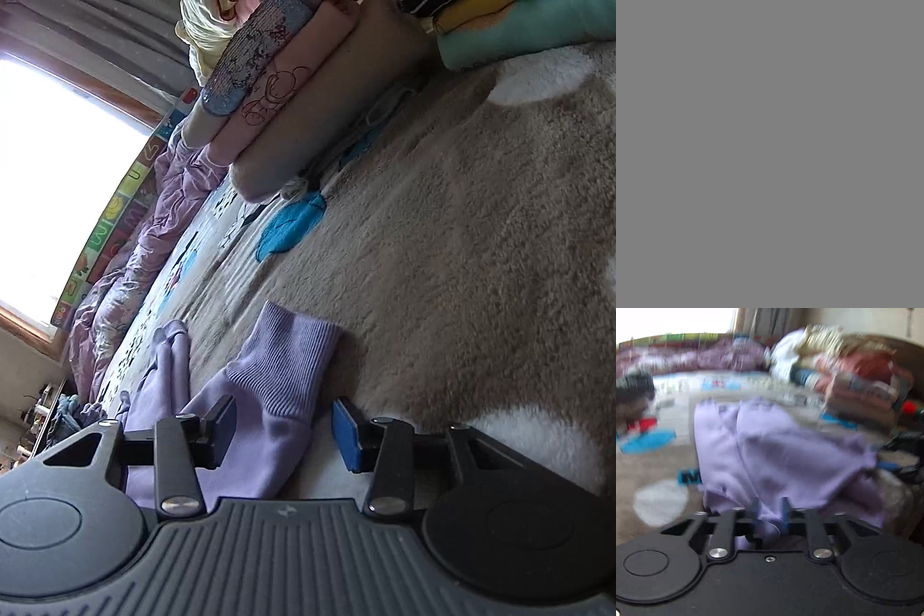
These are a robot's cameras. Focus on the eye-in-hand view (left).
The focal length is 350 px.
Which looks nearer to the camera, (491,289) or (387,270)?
(491,289)

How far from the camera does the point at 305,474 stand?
13.0cm

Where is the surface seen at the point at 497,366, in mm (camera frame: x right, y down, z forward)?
(57, 17, 94)

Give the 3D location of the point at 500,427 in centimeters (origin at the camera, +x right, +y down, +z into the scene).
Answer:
(5.4, 3.3, 8.4)

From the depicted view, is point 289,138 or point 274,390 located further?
point 289,138

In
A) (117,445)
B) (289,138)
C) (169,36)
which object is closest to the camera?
(117,445)

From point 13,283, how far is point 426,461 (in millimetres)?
2338

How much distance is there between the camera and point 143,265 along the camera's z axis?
1.388 m

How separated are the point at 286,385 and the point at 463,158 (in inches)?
5.39

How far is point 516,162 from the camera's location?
121 millimetres

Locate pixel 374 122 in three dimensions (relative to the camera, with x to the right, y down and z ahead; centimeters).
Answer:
(5.7, -15.2, 26.0)

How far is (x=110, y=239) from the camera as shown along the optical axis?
1621 mm

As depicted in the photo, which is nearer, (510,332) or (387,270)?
(510,332)

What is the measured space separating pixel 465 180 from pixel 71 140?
6.729 ft

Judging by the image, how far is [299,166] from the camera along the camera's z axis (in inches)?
12.46

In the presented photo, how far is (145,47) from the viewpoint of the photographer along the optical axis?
1.269 meters

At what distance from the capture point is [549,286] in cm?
9.0

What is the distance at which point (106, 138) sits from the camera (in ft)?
4.949

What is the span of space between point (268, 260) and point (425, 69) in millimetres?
204

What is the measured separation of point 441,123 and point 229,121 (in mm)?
195

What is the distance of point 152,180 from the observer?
158.6 cm

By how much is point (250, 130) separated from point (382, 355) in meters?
0.249

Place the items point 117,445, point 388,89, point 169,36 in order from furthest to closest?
point 169,36, point 388,89, point 117,445
